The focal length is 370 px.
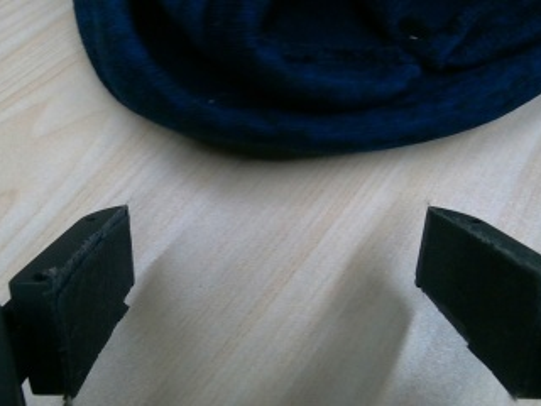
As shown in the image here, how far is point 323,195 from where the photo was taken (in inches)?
5.05

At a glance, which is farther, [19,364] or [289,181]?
[289,181]

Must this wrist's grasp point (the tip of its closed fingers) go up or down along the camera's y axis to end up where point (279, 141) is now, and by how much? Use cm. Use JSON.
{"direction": "up", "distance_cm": 2.9}

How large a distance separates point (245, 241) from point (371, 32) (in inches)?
3.84

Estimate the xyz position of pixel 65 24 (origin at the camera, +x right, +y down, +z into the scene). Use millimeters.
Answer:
(-89, -78, 152)

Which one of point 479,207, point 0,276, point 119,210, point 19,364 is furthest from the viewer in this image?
point 479,207

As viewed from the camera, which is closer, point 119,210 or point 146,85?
point 119,210

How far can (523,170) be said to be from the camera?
0.138 m

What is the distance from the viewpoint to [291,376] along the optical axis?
0.104 m

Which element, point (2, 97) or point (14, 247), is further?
point (2, 97)

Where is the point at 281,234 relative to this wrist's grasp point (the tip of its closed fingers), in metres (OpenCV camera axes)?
(0.002, 0.003, 0.007)

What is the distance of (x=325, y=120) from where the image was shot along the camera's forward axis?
13.0 cm

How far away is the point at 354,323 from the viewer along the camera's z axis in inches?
4.38

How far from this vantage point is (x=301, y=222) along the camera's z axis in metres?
0.123

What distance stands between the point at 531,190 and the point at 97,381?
0.507 feet

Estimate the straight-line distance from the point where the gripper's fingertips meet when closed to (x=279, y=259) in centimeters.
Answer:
1.1

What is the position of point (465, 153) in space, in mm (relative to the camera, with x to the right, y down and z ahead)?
(71, -18, 140)

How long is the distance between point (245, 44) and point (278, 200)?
0.170 ft

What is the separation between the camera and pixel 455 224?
83 millimetres

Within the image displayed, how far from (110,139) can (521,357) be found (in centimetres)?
13.1

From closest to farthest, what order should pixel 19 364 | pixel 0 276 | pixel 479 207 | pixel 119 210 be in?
pixel 19 364 → pixel 119 210 → pixel 0 276 → pixel 479 207

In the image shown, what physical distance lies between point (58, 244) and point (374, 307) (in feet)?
0.292

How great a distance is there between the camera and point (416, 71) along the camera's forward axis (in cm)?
14.0

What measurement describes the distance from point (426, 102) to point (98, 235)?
120 millimetres

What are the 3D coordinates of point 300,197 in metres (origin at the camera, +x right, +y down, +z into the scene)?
(0.010, -0.002, 0.127)

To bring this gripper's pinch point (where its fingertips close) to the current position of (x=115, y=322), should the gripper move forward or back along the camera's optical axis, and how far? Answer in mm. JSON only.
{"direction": "back", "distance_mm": 34}

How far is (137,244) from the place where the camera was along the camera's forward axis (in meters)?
0.116
